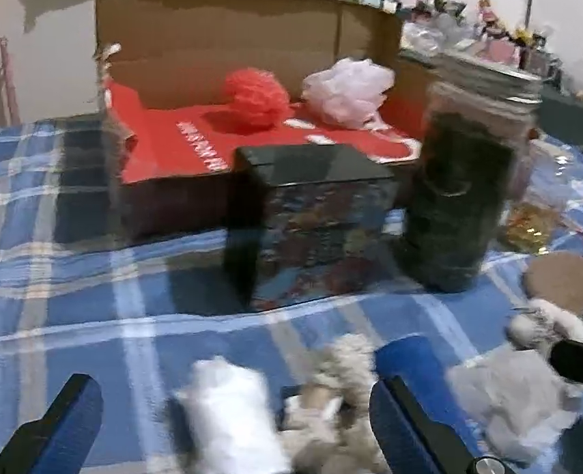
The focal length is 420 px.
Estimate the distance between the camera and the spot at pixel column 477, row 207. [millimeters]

I'd say 203 mm.

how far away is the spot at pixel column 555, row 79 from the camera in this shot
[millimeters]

It's about 1381 mm away.

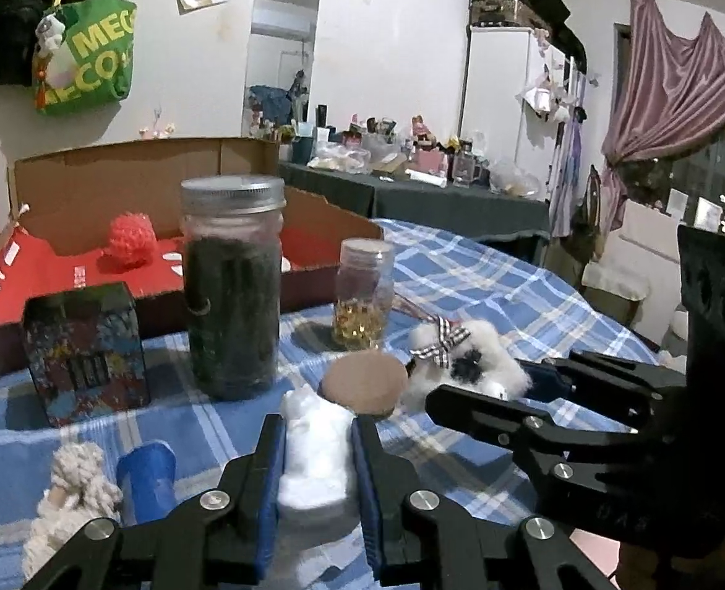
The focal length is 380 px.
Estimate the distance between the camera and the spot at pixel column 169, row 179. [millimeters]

I'd say 439 mm.

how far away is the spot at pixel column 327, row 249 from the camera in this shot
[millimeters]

It's about 426 mm away.

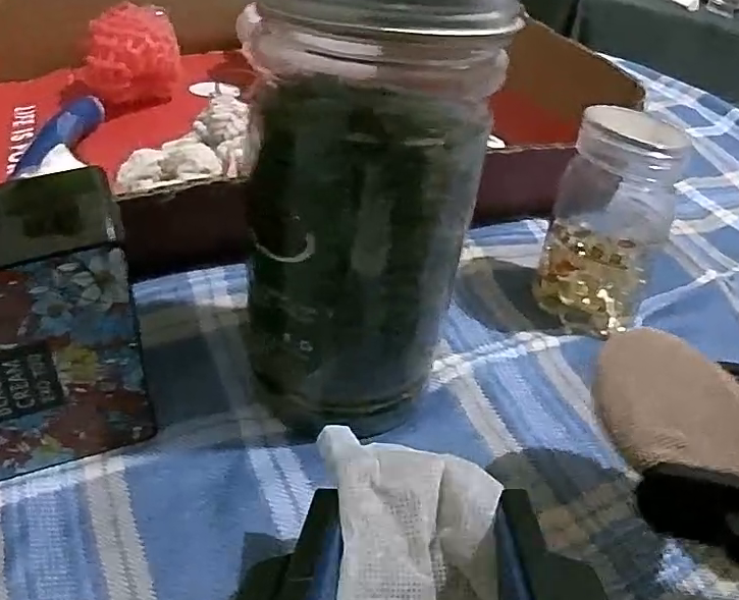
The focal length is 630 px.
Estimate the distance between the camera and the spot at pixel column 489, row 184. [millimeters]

I'd say 255 mm.

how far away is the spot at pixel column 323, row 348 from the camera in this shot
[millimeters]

It's about 156 mm away.

